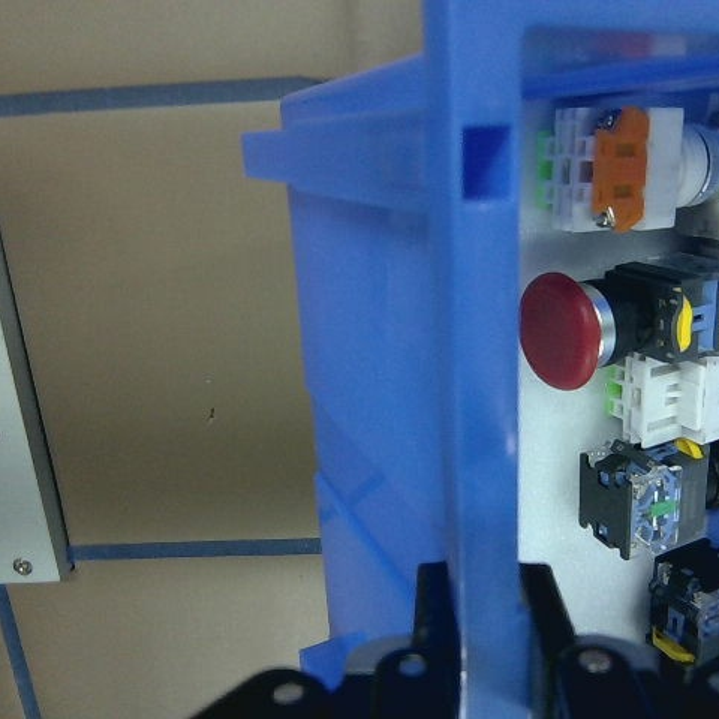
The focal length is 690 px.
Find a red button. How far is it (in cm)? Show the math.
Location: (560, 330)
Edges: (560, 273), (560, 388)
Size in pixels = 388 − 273 = 115 px
Physical size ≈ 4.1 cm
Depth = focal length × physical size / size in pixels = 690 × 4.1 / 115 = 24.6 cm
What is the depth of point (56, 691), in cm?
42.4
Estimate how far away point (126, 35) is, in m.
0.32
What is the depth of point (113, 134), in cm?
33.2
